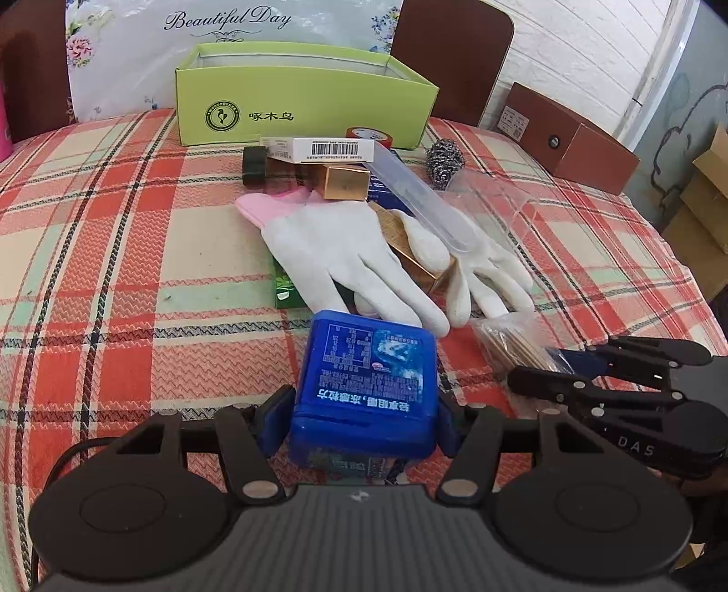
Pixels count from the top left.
Who's farther from the camera here, the spot at x=233, y=477 or the spot at x=145, y=210? -> the spot at x=145, y=210
Say the depth of the spot at x=399, y=162. I need it in centimetres. -> approx. 26.8 cm
Looking at this photo, what's the depth of the spot at x=212, y=220? I need it in centimetres. -> approx. 23.5 cm
Checking: how far is the spot at x=639, y=307 from my camera right now? I need it in centimetres. -> approx. 31.5 cm
What's the z-distance of the spot at x=246, y=380 from the camera? I need it in centimetres. -> approx. 16.6 cm
From this vantage point, how far off is the spot at x=472, y=106? I need it in centimetres. -> approx. 50.5 cm
